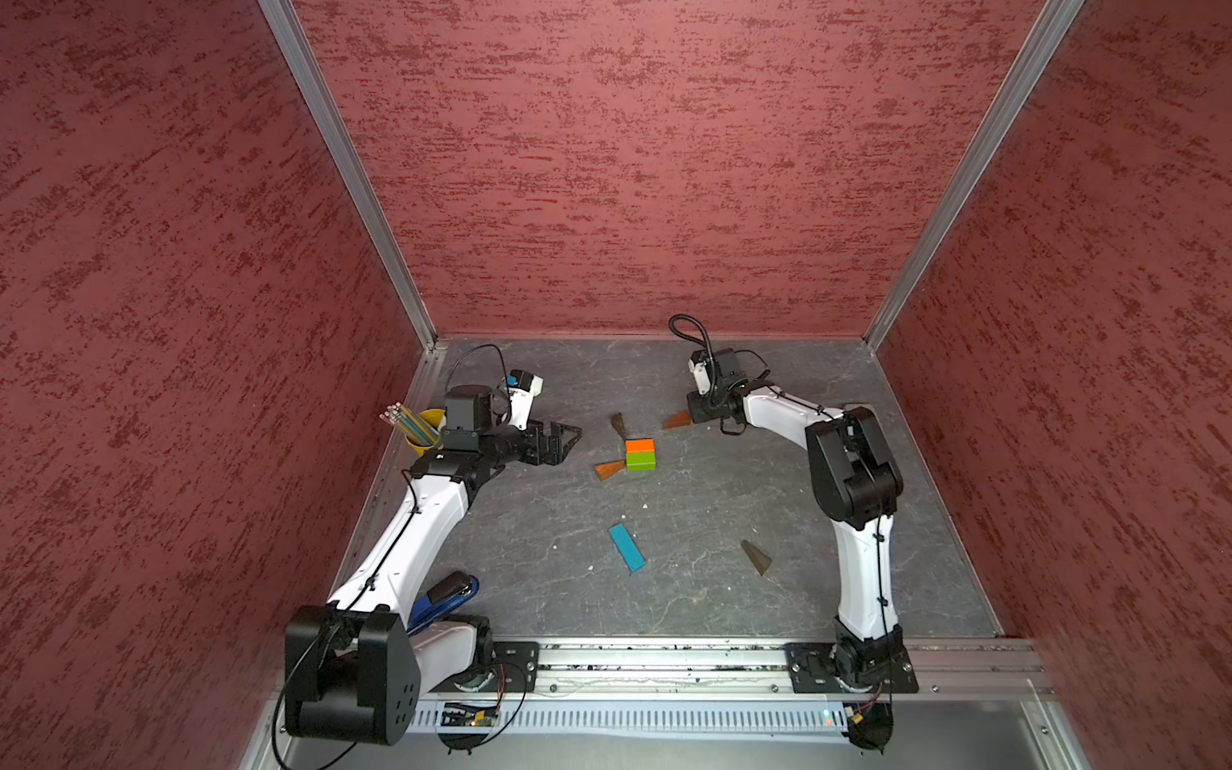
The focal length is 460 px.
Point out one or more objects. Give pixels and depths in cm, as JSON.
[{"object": "green rectangular block", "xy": [634, 461], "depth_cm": 96.8}, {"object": "orange triangular block", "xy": [604, 471], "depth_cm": 96.0}, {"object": "bundle of pencils", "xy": [414, 425], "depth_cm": 89.1}]
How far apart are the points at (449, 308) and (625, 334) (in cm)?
46.0
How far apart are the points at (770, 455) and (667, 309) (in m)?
0.440
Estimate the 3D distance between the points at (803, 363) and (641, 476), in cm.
52.7
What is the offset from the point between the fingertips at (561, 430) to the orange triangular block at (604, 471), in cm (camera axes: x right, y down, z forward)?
6.9, 9.8, 13.5
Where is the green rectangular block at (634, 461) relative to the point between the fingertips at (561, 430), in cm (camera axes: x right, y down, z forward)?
13.1, 7.9, 14.3
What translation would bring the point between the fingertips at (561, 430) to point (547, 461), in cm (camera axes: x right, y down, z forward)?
-1.0, 3.9, -8.7
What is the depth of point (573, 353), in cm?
119.9
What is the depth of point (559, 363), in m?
1.181
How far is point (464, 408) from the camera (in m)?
0.630
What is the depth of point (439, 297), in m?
1.172
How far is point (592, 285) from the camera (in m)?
1.128
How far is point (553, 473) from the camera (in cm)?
98.2
